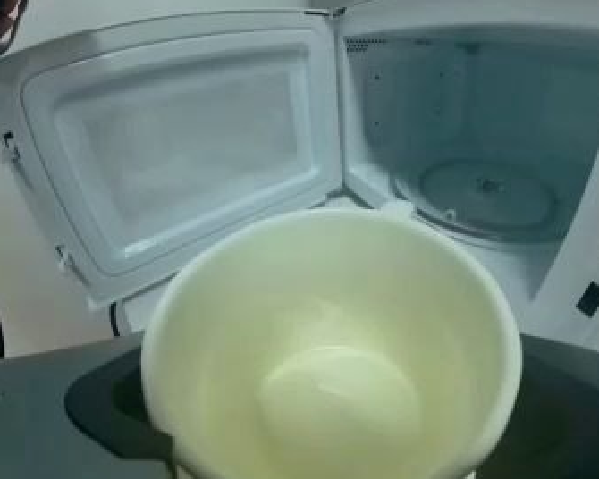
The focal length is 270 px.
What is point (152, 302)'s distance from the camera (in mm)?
287

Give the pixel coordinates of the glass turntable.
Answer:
(485, 190)

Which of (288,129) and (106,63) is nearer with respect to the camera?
(106,63)

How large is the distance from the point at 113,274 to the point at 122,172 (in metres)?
0.107

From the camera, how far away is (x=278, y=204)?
0.342 metres

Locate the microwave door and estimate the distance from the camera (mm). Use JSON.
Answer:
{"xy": [186, 134], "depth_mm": 254}

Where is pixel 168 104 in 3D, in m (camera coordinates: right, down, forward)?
(-0.129, -0.124, 0.230)

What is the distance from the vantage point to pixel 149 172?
0.825 ft

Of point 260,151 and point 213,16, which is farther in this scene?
point 260,151

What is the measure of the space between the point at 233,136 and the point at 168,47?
111 mm

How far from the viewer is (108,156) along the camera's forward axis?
223 millimetres

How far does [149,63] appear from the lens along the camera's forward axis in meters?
0.198

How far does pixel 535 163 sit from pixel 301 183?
0.354 m

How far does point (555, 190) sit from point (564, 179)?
1.56 inches

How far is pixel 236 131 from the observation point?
0.280m

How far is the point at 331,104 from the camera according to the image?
31.6cm

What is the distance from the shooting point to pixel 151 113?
225 mm

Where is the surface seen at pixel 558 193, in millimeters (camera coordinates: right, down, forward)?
(313, -46, 236)

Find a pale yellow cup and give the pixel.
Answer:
(329,395)

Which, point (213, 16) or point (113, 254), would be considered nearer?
point (213, 16)
